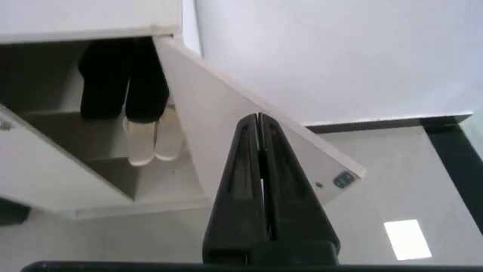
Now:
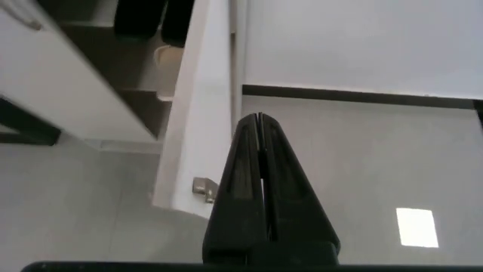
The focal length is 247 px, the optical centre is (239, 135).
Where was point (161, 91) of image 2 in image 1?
[132, 156]
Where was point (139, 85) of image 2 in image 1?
[110, 155]
